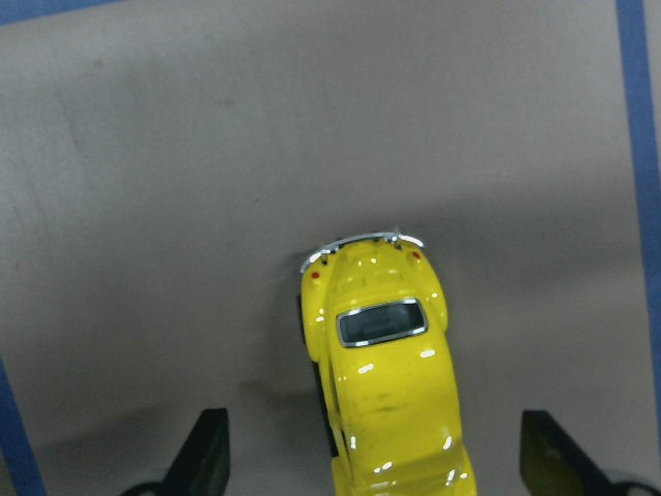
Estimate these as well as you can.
Depth estimate for the point at x=506, y=134, please. I need it in mm. Digits only.
167
Depth estimate for the point at x=567, y=153, please. I need it in mm. Digits only.
169
From where this photo was taken, how far away is the point at x=502, y=291 in mm? Digits only.
175
what depth is the point at x=359, y=136 at
I need it in mm. Digits only.
163
distance from camera to the point at x=237, y=113 in mm? Digits only.
159
the depth at the point at x=243, y=437 in mm? Digits only.
176
Is the gap between the camera and the point at x=324, y=65 smaller than 300 mm? Answer yes or no.
yes
